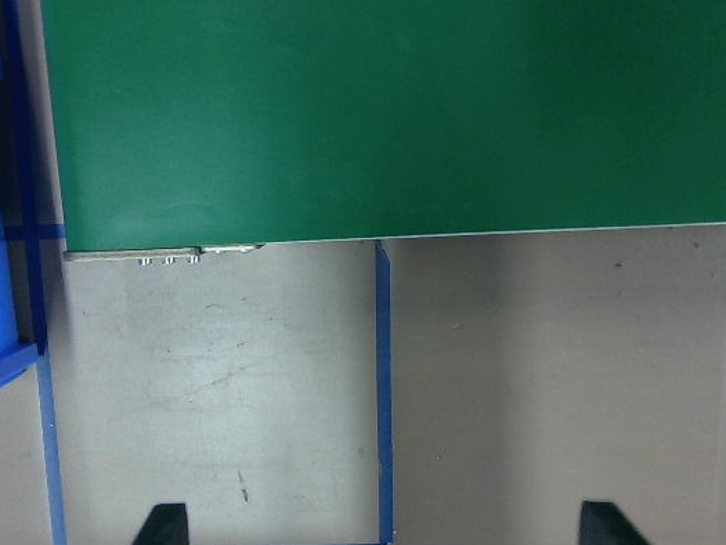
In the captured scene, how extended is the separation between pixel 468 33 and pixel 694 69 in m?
0.128

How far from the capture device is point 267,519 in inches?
18.22

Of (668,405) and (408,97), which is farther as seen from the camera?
(668,405)

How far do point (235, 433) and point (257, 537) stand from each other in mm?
81

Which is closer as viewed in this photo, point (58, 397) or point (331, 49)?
point (331, 49)

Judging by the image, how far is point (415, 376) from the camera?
45.2cm

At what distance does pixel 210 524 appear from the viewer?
1.517 ft

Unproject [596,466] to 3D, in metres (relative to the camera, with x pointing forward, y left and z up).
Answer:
(0.464, -0.167, -0.139)

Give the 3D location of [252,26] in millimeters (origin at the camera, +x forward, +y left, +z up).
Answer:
(354, 61, 135)

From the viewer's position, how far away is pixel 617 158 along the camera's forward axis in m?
0.368

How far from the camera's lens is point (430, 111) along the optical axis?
0.362 meters

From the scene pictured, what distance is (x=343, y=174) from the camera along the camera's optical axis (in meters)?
0.365

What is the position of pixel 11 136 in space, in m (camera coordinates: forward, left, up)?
(0.422, 0.235, 0.091)

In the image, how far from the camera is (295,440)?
0.456 m

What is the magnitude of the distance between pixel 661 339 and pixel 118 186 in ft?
1.218

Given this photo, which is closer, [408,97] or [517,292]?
[408,97]

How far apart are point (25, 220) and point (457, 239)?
0.294 metres

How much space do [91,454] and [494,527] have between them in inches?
11.68

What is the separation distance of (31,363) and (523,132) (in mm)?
351

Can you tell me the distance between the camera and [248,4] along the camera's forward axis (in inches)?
13.86

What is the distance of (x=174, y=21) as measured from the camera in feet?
1.154
